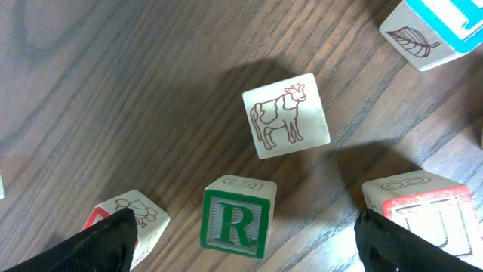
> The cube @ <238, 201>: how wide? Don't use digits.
three centimetres
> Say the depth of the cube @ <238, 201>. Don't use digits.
eleven centimetres
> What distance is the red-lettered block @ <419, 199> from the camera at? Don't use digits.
nine centimetres
